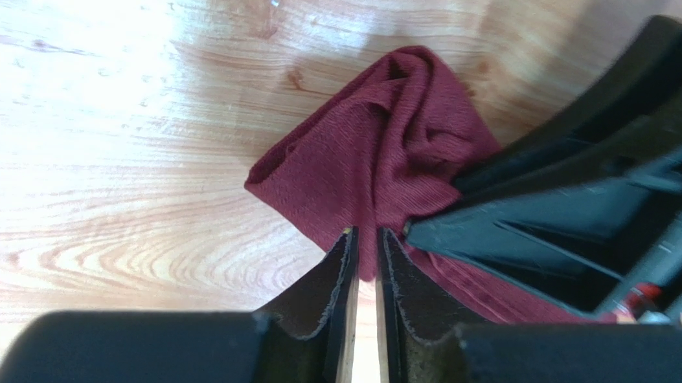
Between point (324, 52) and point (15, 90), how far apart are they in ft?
0.32

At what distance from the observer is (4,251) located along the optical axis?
16.0 centimetres

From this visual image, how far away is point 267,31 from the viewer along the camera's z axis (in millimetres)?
143

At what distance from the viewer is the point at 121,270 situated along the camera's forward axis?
0.582ft

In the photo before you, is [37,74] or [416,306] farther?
[37,74]

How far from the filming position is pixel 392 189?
15.3cm

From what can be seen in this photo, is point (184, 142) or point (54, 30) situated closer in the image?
point (54, 30)

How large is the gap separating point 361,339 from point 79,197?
16.1 centimetres

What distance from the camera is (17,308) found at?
0.570 ft

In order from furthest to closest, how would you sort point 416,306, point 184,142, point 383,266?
point 184,142 → point 383,266 → point 416,306

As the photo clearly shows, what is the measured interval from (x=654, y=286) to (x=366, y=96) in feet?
0.41

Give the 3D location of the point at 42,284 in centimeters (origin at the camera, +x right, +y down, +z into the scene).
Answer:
(-11.6, 3.6, 17.1)

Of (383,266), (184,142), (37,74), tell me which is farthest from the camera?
(184,142)

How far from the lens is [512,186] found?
150 mm

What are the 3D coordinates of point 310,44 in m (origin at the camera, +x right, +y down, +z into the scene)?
(-0.011, -0.052, 0.149)

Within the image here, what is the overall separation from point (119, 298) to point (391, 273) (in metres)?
0.14

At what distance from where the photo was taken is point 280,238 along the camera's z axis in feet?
0.62

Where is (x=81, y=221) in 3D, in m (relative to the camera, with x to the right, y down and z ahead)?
(-0.096, 0.011, 0.162)

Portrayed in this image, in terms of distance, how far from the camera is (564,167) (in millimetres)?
141

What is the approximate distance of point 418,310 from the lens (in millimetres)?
79

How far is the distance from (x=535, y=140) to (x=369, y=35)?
7.6 centimetres

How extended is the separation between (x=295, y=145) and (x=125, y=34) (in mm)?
63

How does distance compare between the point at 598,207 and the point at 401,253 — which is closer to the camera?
the point at 401,253
